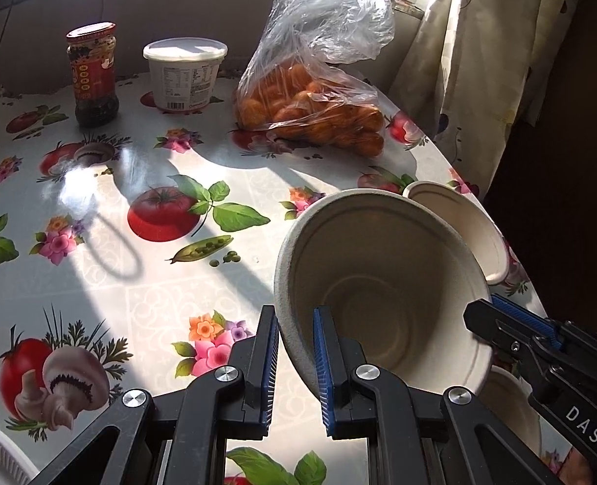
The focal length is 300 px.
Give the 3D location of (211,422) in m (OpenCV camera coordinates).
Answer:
(-0.021, 0.043, 0.060)

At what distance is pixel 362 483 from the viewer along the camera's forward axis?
0.150 m

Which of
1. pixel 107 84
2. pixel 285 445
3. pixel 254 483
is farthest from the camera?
pixel 107 84

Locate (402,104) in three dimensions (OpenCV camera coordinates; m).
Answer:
(0.259, -0.339, 0.659)

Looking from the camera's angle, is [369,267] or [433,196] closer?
[369,267]

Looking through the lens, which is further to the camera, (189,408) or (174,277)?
(174,277)

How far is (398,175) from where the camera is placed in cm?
38.2

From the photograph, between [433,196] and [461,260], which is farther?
[433,196]

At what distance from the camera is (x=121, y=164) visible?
0.278 meters

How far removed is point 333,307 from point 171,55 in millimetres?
351

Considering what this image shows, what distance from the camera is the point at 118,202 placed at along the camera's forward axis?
24.6 centimetres

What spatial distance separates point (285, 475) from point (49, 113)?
53.7 centimetres

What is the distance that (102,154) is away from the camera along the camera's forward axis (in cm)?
28.1

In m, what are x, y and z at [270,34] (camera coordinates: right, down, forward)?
(-0.032, -0.248, 0.296)

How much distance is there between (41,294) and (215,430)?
0.215m

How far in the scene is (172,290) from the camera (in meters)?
0.209

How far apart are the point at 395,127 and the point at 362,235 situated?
0.340 metres

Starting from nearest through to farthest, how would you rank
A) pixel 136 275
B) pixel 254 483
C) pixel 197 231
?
1. pixel 254 483
2. pixel 136 275
3. pixel 197 231

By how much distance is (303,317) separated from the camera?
0.142 meters

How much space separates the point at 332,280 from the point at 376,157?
282mm

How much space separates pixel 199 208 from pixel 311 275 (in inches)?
6.07

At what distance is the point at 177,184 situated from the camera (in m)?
0.277

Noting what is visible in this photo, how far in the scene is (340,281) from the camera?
0.570 feet
